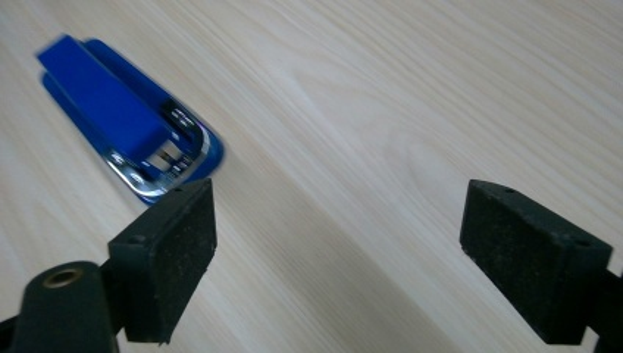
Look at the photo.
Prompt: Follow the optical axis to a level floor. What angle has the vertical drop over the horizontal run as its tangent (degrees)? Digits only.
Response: 71

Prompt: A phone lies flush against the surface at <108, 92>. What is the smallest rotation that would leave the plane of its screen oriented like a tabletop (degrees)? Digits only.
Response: 4

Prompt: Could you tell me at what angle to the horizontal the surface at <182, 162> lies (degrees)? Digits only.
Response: 26

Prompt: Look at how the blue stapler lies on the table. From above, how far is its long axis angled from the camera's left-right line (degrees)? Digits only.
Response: 41

